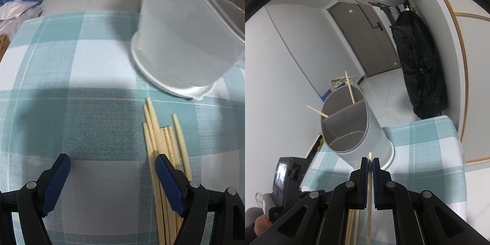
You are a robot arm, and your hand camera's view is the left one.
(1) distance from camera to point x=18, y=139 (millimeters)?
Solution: Looks like 112 millimeters.
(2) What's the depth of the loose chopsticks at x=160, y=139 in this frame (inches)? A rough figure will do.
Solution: Its depth is about 5 inches.
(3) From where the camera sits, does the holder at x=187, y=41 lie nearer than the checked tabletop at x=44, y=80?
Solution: Yes.
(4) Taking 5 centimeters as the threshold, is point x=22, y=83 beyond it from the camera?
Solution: Yes.
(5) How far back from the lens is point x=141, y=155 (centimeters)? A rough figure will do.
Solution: 13 centimeters, roughly.
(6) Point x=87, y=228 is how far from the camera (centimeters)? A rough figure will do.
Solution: 10 centimeters or so.
